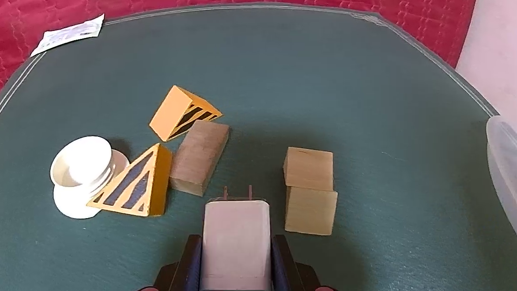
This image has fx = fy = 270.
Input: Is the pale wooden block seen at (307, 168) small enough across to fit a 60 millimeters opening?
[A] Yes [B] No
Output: A
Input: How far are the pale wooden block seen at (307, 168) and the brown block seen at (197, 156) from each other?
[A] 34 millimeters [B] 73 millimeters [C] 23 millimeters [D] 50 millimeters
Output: B
